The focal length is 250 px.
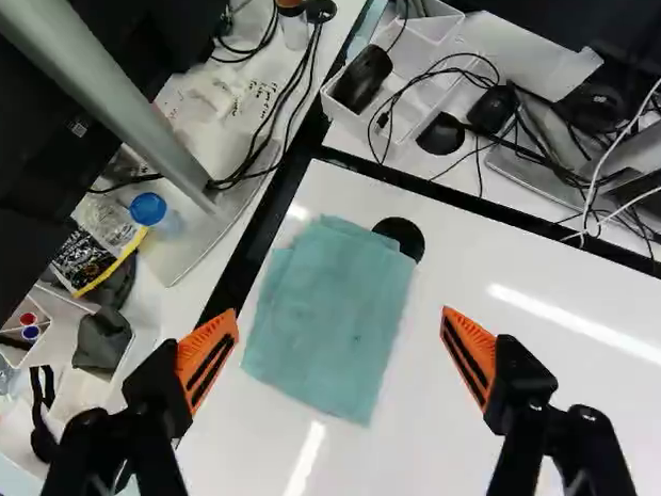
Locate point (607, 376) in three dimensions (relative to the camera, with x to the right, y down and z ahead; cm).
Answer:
(39.3, 18.2, 33.2)

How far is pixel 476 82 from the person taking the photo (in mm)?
433

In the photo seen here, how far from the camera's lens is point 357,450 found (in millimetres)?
319

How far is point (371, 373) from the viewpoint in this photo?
0.332 m

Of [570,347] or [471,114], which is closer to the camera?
[570,347]

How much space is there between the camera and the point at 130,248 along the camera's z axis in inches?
17.07

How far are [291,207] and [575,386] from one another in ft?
1.600

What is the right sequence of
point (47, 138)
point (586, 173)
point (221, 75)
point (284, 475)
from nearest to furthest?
point (47, 138), point (284, 475), point (586, 173), point (221, 75)

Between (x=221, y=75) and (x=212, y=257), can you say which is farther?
(x=221, y=75)

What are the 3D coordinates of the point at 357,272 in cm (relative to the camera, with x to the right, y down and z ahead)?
(3.9, 3.6, 36.9)

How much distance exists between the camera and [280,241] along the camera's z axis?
399mm

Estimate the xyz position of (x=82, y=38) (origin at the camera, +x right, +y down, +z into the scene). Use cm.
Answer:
(-16.7, -14.1, 17.2)

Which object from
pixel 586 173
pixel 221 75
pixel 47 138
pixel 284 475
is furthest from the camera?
pixel 221 75

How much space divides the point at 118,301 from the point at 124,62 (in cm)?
34.8

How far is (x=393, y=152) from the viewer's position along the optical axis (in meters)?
0.403

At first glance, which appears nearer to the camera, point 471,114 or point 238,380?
point 238,380

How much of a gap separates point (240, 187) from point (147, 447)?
43.4cm

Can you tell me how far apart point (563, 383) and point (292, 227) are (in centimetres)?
45.0

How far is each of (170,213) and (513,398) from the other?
500 mm

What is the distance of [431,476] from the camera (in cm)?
30.8

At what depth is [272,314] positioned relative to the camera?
0.359 meters

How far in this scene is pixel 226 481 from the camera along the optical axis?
0.310 metres

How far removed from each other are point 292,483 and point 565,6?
638mm
